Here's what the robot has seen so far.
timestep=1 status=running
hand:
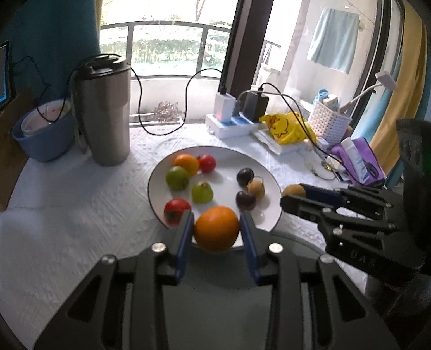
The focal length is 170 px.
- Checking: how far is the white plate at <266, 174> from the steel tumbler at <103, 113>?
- 25.2 cm
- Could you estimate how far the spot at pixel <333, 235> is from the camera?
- 8.9 cm
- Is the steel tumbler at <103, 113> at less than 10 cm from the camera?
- no
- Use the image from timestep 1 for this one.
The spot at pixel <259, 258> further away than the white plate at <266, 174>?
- no
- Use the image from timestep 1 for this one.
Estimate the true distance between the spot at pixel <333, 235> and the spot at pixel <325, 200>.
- 6.9 cm
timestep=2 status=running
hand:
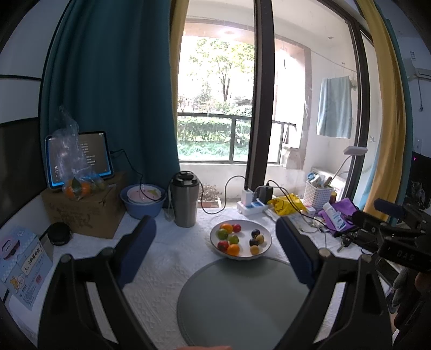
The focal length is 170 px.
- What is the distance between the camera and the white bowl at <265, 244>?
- 42.7 cm
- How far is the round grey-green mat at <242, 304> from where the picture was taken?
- 25.6 cm
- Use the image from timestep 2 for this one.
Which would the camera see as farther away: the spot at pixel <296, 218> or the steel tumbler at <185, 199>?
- the spot at pixel <296, 218>
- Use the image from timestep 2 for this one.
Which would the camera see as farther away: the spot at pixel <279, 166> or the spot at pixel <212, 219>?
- the spot at pixel <279, 166>
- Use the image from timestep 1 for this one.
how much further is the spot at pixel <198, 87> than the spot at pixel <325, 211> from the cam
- 148.6 cm
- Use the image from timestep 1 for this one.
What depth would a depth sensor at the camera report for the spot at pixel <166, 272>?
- 6.7 cm
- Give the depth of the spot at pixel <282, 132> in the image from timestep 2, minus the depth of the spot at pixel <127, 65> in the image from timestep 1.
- 200.2 cm
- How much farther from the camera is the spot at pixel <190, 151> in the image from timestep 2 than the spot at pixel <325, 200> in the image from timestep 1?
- 194.5 cm
